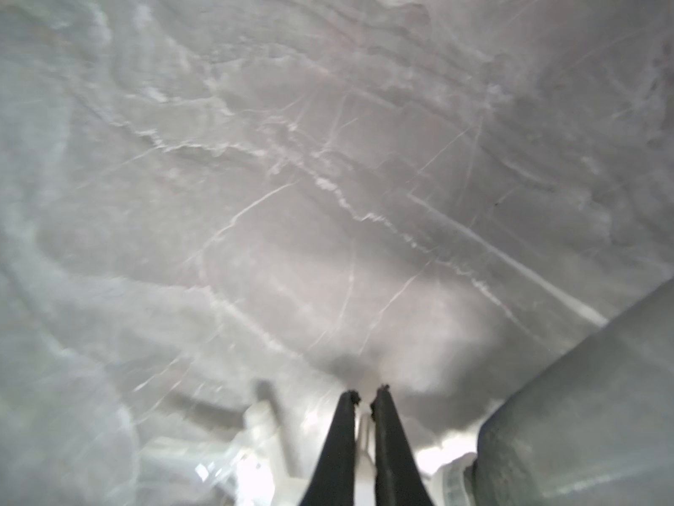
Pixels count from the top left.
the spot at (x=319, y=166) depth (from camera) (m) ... 0.148
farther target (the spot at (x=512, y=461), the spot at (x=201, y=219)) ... spot at (x=201, y=219)
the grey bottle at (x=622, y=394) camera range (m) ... 0.113
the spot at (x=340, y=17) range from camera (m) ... 0.140
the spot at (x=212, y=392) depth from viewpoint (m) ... 0.178
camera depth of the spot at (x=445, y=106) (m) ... 0.128
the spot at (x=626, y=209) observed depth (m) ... 0.111
